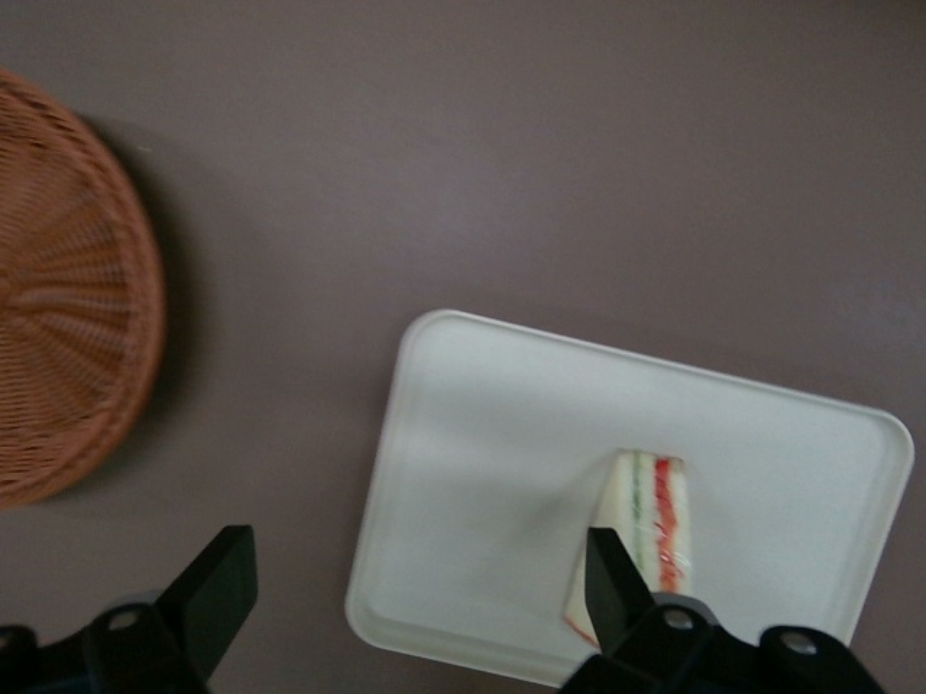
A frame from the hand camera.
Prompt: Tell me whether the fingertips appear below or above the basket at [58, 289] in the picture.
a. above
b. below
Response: b.

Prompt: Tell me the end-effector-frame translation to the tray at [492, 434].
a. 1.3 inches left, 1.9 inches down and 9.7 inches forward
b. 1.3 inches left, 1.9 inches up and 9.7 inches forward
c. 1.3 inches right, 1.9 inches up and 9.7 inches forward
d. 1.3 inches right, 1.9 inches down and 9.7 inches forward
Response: d.

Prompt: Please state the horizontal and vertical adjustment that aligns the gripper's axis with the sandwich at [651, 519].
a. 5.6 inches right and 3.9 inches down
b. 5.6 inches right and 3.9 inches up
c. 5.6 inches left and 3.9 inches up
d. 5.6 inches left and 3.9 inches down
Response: a.

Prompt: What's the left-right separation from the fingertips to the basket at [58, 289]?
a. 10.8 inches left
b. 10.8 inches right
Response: a.

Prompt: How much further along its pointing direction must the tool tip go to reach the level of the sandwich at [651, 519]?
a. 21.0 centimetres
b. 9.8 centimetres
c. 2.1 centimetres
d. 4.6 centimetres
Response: a.

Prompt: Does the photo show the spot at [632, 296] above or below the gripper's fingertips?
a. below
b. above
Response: b.

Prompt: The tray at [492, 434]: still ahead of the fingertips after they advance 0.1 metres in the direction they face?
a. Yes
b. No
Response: a.

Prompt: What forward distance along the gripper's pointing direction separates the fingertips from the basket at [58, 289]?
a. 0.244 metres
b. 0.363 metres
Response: a.

